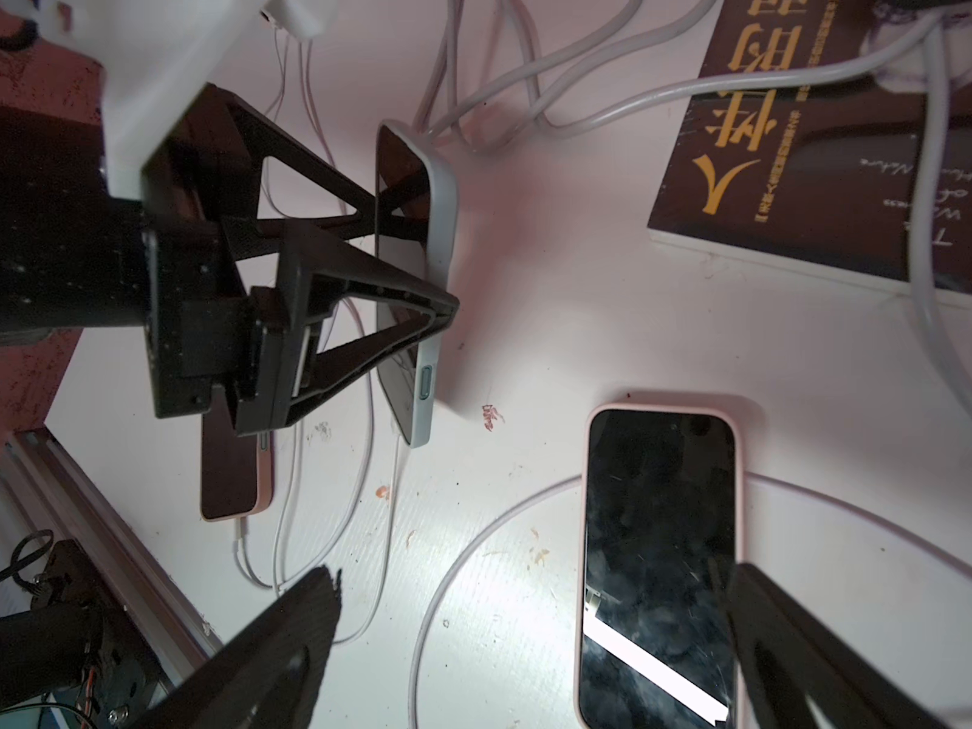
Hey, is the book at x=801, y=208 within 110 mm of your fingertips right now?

no

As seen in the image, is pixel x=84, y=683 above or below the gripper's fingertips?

below

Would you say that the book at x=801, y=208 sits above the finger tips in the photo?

yes

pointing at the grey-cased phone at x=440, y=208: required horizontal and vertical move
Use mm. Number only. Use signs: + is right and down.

[-34, -65]

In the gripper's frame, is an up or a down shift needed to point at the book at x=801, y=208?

up

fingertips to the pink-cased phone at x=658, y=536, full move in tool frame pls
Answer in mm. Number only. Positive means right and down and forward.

[63, 72, 78]

